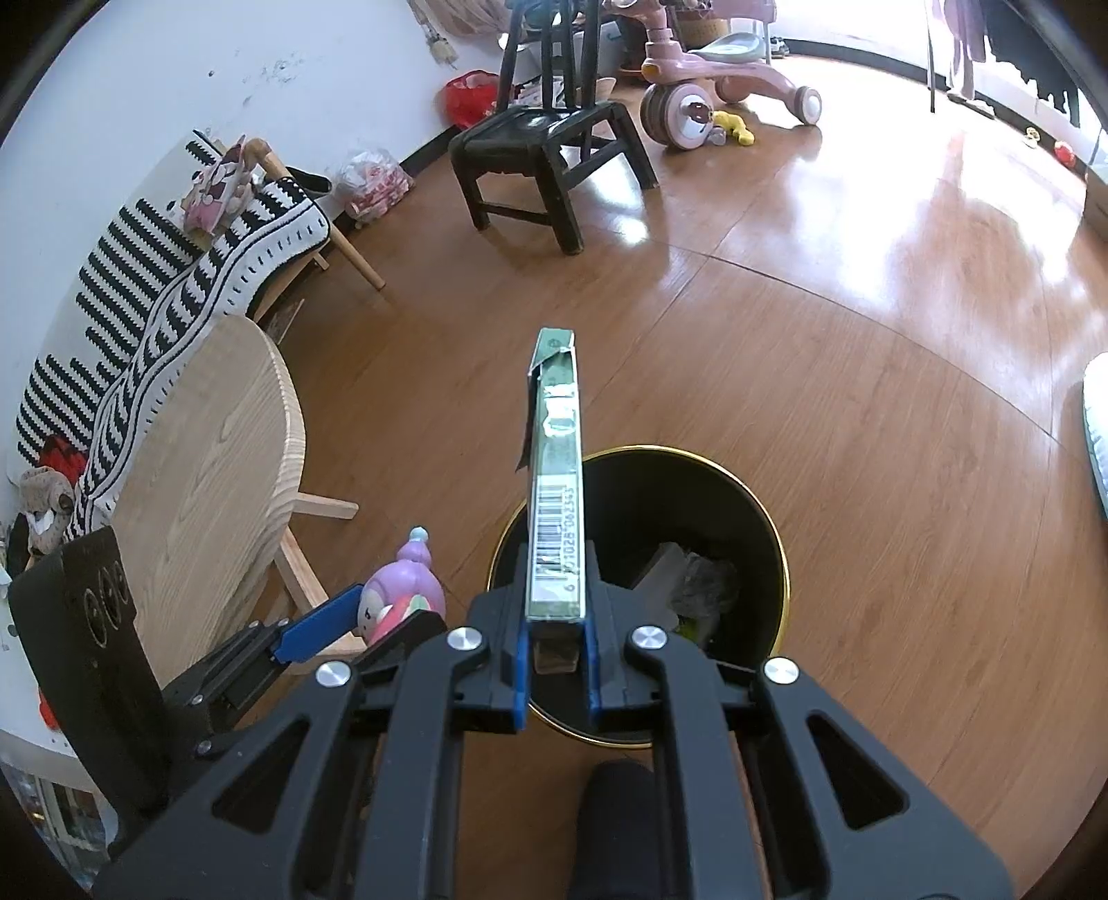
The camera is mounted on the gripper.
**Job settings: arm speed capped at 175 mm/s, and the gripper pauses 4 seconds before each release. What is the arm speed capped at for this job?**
The arm speed is capped at 175 mm/s.

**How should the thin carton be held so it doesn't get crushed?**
Gently, with light pressure on its sides

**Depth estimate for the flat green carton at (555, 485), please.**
~105 mm

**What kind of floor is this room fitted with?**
Shiny brown wood-look flooring

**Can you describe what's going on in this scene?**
A gripper is holding a slim green carton with a barcode above a round dark bin with a gold rim. Around it is a bright room with a round wooden table, a dark chair, a seat draped in a black-and-white patterned cover, and a pink ride-on toy. A few plastic bags and small toys lie about near the walls.

